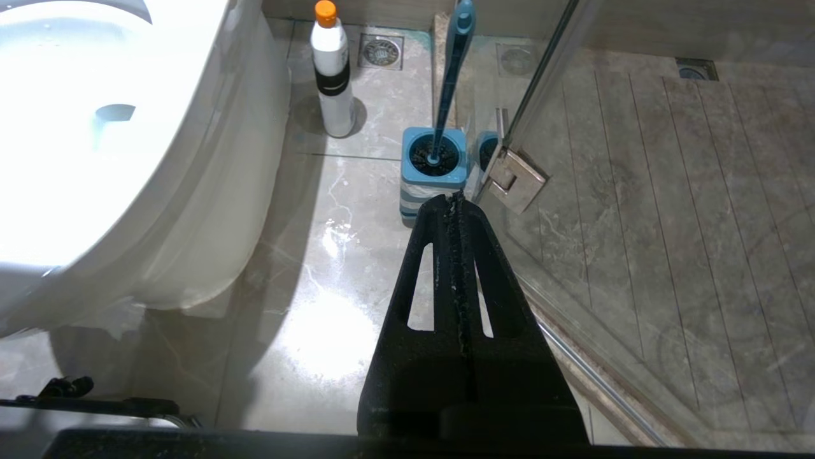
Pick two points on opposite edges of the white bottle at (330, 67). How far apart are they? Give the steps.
Actual size ≈ 5.9 cm
Edges: (314, 70), (350, 65)
Size in pixels = √((350 - 314)² + (70 - 65)²) = 36 px
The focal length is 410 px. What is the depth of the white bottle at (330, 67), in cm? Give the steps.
Distance from the camera = focal length · actual size / size in pixels = 410 · 5.9 / 36 = 67.2 cm
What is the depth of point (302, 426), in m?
0.634
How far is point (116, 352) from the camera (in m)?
0.670
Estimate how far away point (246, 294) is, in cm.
70.9
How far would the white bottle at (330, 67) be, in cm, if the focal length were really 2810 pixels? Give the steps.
Distance from the camera = focal length · actual size / size in pixels = 2810 · 5.9 / 36 = 460.5 cm
